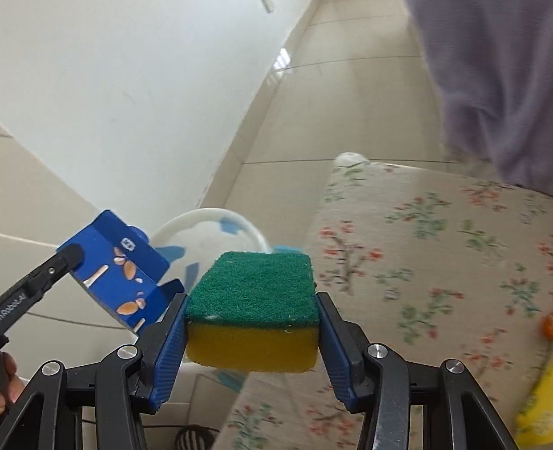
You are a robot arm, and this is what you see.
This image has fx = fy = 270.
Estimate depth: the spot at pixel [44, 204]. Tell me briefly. 10.0in.
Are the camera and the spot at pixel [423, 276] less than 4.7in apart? nope
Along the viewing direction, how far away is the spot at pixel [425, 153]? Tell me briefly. Roughly 24.4in from the viewpoint.
